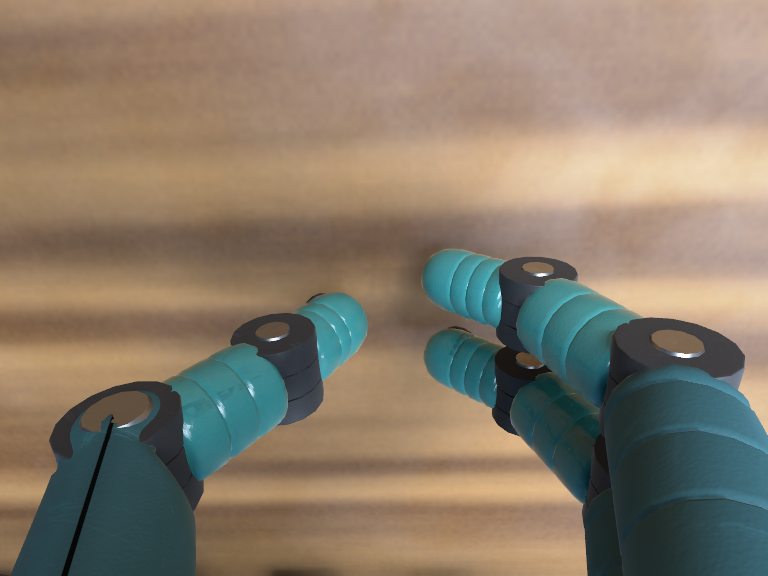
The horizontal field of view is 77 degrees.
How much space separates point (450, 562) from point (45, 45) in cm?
21.8

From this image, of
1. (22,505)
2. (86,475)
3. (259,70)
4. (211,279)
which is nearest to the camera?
(86,475)

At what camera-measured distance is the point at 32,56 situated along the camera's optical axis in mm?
120

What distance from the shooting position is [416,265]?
0.463 feet

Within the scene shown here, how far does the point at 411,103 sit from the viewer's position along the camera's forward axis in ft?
0.401

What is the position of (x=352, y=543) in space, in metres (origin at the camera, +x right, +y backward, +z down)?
(-0.013, -0.193, 0.102)

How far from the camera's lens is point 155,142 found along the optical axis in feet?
0.420

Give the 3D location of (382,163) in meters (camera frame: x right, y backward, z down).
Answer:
(0.000, -0.129, -0.033)

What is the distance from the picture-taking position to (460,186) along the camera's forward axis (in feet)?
0.429

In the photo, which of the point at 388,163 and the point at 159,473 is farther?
the point at 388,163

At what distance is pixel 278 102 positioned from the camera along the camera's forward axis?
0.403ft

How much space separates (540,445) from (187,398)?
0.227 feet

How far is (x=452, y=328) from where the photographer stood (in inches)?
5.17

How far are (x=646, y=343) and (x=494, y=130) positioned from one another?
0.071 meters

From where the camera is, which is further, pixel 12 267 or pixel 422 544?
pixel 422 544

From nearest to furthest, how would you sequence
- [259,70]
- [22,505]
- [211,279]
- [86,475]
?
1. [86,475]
2. [259,70]
3. [211,279]
4. [22,505]

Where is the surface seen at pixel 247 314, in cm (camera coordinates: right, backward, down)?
(-4.2, -15.0, 0.8)

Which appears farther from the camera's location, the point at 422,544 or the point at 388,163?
the point at 422,544

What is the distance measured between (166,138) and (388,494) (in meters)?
0.142

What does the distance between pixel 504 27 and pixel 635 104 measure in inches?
1.51

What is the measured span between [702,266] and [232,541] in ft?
0.641

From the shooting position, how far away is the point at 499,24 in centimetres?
11.4

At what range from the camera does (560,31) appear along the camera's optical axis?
0.376 ft
